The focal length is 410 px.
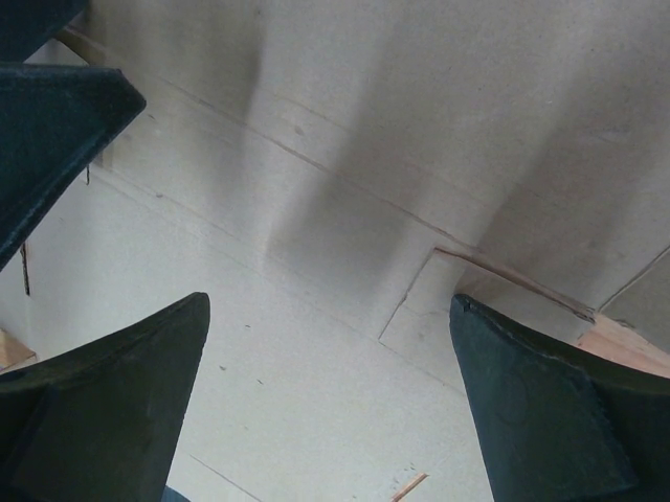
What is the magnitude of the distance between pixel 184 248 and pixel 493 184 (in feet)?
0.447

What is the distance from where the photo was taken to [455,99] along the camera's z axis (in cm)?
12.0

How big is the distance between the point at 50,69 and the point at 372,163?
91 millimetres

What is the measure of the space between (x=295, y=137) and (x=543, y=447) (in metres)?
0.115

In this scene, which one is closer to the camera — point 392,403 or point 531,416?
point 531,416

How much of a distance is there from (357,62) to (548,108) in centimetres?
5.7

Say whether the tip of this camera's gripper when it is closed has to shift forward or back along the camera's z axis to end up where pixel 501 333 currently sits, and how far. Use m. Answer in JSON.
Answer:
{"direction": "back", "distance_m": 0.043}

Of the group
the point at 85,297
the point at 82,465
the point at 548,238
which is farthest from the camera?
the point at 85,297

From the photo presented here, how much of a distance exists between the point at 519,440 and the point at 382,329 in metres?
0.078

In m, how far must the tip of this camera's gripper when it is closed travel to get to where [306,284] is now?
0.025

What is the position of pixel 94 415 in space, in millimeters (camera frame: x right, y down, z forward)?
(-47, 33, 79)

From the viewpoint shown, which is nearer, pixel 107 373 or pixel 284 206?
pixel 107 373

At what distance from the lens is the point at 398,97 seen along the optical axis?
0.125m

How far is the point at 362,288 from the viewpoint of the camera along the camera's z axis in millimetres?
163

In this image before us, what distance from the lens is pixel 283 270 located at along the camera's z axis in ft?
0.571

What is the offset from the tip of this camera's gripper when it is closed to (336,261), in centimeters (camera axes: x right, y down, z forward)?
(0.8, -1.4, 1.3)

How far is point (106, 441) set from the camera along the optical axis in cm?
8.3

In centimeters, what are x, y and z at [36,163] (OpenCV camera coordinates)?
(-7.3, -2.1, 9.9)

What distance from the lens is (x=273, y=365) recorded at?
20.5 cm

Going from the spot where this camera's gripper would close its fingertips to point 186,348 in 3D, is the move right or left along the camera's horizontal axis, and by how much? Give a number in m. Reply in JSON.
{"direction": "left", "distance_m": 0.039}

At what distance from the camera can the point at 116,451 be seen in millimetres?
87

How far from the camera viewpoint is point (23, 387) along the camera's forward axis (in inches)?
2.54

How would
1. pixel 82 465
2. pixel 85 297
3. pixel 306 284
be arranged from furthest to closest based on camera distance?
pixel 85 297 → pixel 306 284 → pixel 82 465

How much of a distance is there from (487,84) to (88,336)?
0.879 feet

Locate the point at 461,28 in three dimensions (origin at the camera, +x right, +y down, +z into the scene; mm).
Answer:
(35, -60, 111)

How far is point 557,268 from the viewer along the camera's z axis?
5.18 inches
